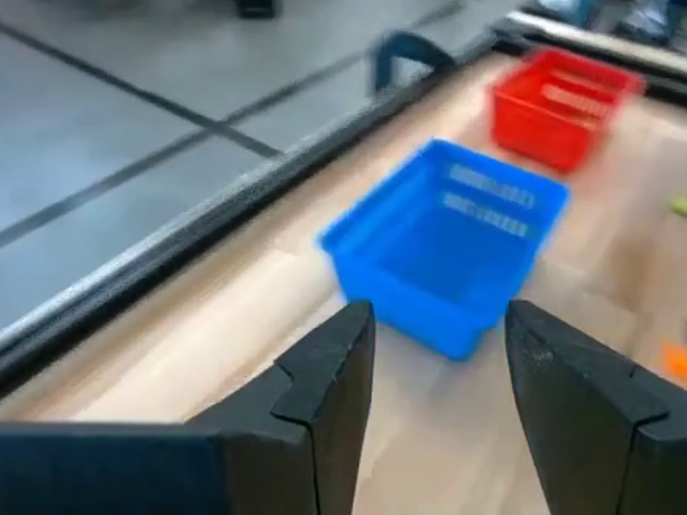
The blue basket near (442, 250) sits 27 centimetres from the gripper's fingertips.
